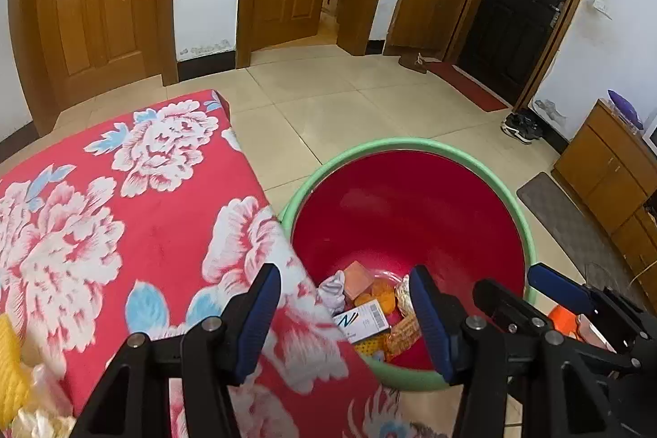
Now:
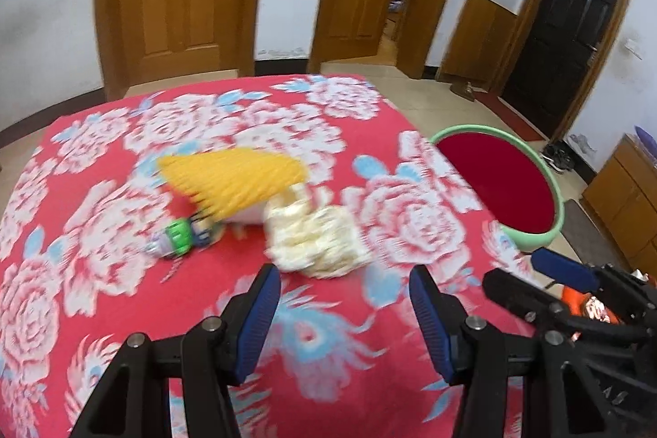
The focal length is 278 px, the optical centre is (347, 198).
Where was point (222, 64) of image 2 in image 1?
[147, 70]
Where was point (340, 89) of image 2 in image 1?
[165, 127]
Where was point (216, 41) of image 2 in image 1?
[137, 48]
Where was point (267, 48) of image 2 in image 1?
[188, 47]
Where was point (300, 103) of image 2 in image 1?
[99, 176]
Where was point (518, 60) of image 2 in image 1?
[473, 26]
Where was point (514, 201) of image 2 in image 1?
[463, 241]
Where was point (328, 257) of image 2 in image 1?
out of view
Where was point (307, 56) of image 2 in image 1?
[234, 47]
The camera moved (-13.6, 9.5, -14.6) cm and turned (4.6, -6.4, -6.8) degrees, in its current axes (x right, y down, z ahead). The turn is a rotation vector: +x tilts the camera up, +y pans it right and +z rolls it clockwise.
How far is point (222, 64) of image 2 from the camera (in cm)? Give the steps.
Same point in image 1: (147, 70)
Lens distortion: too large to triangulate
Depth by eye ≈ 153.2 cm
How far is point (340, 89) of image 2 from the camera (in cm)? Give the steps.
Same point in image 1: (165, 127)
Lens distortion: too large to triangulate
Depth by eye ≈ 39.6 cm
